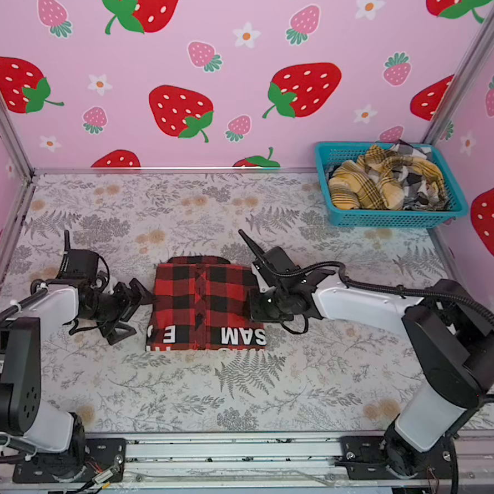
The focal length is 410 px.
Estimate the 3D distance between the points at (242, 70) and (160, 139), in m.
0.307
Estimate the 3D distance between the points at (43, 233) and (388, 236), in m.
0.927
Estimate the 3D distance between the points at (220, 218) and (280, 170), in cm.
28.5
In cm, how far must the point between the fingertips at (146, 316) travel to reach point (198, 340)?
13.2
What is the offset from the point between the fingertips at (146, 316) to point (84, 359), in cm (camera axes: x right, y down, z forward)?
-13.3, 8.7, -2.5
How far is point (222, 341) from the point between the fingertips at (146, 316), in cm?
17.9
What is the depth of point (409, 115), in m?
1.127
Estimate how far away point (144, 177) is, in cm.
122.0
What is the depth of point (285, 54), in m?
0.988
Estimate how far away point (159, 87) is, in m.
1.068
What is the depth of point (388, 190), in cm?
105.5
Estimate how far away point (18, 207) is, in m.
1.210
